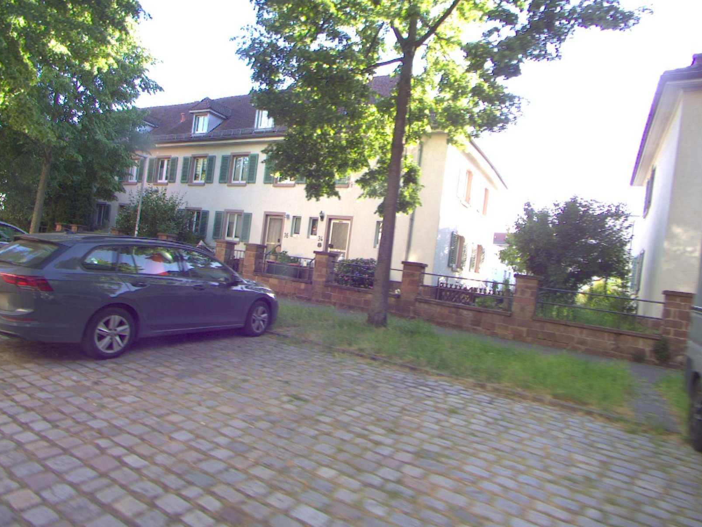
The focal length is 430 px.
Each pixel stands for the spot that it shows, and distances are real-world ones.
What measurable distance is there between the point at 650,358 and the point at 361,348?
661 cm

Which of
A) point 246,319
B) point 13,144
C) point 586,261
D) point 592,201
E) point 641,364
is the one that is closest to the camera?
point 246,319

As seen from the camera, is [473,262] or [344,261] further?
[473,262]

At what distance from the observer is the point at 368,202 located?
56.9 feet

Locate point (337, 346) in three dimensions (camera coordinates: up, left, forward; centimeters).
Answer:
(-130, 23, 706)

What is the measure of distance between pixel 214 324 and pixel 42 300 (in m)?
2.43

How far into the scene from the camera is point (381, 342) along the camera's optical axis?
24.4 ft

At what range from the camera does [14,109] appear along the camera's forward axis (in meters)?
7.15

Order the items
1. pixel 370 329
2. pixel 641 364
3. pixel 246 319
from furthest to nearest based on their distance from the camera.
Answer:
pixel 641 364 > pixel 370 329 > pixel 246 319

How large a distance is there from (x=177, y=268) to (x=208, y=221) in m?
16.6

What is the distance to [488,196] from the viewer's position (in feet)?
71.7

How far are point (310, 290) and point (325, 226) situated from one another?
518 centimetres

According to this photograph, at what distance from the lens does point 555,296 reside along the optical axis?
43.9ft

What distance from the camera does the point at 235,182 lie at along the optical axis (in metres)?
21.0

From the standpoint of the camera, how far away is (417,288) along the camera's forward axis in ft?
39.4

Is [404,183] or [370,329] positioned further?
[404,183]

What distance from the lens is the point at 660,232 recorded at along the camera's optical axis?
466 inches

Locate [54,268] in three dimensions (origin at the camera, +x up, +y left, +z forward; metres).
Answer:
(-0.05, 3.27, 4.66)

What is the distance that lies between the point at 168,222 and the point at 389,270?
13.4 m

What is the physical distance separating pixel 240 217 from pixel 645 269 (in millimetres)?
16625

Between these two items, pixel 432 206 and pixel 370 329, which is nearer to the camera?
pixel 370 329

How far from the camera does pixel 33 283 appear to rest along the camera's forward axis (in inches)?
177

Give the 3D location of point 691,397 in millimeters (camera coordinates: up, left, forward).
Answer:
(-1536, -4053, 5290)
